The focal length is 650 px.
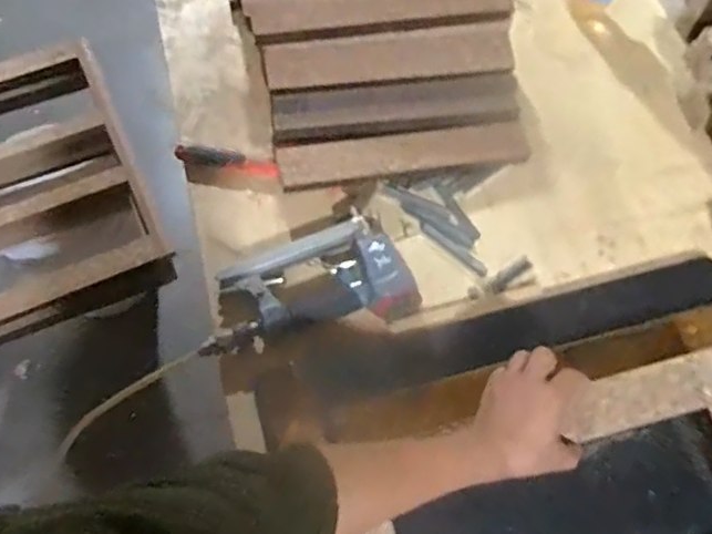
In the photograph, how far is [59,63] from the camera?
53.26 inches

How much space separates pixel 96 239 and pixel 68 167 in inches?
9.02

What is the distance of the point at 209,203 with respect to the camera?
794 mm

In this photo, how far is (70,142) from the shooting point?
1296 mm

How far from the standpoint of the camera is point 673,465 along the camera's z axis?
2.137ft

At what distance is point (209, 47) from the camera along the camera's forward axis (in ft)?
2.947

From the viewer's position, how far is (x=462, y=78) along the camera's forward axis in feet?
2.782

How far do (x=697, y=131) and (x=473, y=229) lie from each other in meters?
0.341

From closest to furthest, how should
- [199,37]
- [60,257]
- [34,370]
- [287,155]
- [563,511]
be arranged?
[563,511], [287,155], [199,37], [60,257], [34,370]

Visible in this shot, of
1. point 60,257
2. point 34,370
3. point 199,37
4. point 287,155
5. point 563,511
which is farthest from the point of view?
point 34,370

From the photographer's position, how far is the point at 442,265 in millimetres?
771

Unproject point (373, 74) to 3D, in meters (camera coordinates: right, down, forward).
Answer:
(0.022, -0.244, 0.830)

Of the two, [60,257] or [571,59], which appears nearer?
[571,59]

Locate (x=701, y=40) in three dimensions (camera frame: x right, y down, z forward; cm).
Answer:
(43.2, -28.3, 83.0)

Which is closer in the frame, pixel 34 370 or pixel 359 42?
pixel 359 42

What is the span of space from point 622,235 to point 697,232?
87mm

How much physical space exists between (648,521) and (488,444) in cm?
21.3

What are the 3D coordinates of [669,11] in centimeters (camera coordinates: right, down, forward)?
(46.1, -37.6, 97.6)

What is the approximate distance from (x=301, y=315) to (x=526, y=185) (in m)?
0.333

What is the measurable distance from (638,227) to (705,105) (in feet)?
0.682

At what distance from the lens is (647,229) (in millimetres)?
801

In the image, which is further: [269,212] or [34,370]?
[34,370]

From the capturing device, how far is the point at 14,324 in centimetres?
111.5
